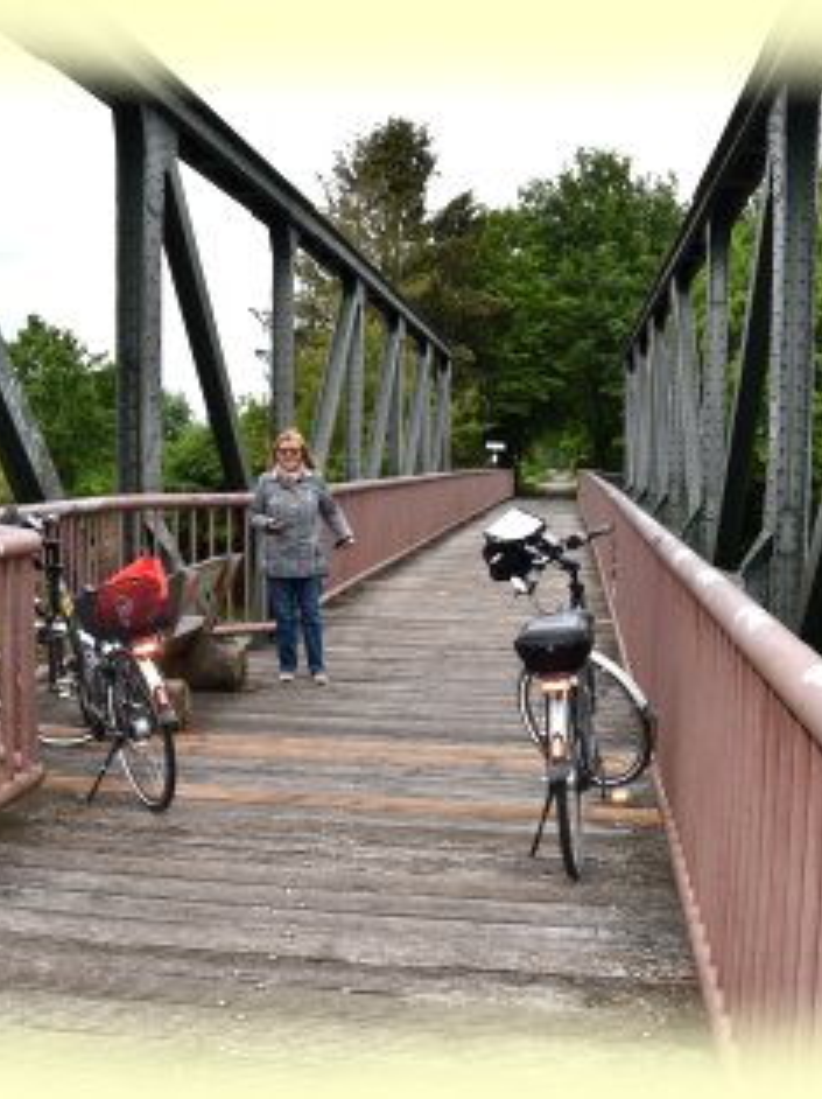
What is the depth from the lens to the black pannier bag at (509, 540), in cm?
596.5
